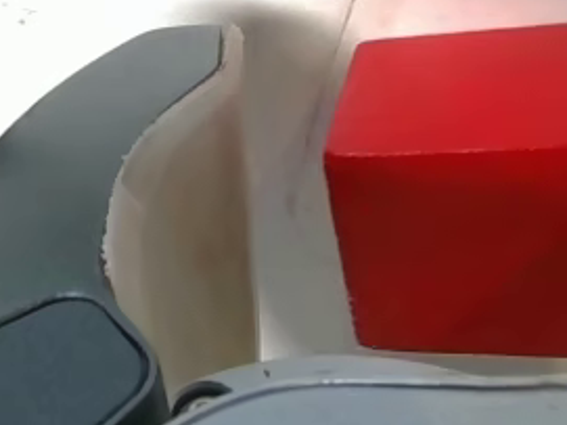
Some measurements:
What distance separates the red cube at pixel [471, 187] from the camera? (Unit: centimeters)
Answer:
12.0 cm
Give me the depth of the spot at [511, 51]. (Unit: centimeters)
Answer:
13.8 cm
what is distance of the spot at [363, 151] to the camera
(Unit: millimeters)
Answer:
122 mm
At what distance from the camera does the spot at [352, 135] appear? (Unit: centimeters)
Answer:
12.6 cm
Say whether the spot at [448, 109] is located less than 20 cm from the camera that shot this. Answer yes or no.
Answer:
yes
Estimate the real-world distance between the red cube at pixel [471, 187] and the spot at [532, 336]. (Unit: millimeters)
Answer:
29 mm
